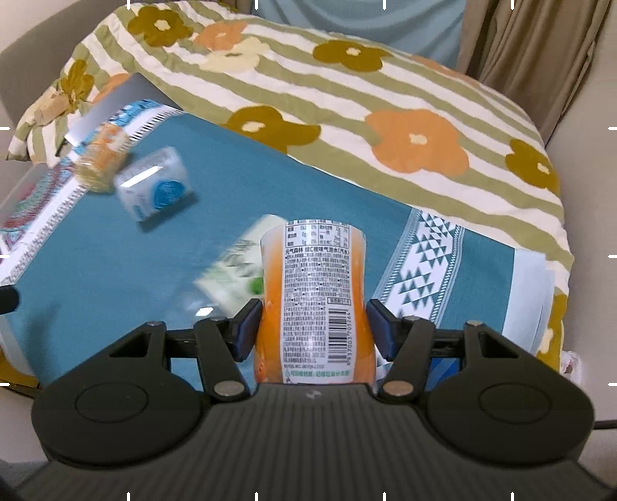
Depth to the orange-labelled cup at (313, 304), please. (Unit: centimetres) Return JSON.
{"value_cm": 10.8}

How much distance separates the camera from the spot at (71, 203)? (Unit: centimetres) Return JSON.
{"value_cm": 29.2}

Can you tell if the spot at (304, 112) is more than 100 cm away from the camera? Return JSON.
{"value": false}

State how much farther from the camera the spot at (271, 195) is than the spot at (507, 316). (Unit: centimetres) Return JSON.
{"value_cm": 7.6}

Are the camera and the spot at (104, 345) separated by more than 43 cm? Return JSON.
{"value": false}

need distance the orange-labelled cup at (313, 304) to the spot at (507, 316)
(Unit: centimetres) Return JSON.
{"value_cm": 23.5}

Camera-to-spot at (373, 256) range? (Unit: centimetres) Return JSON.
{"value_cm": 27.3}

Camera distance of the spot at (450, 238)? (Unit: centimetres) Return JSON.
{"value_cm": 28.9}

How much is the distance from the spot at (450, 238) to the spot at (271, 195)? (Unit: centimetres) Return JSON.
{"value_cm": 20.0}

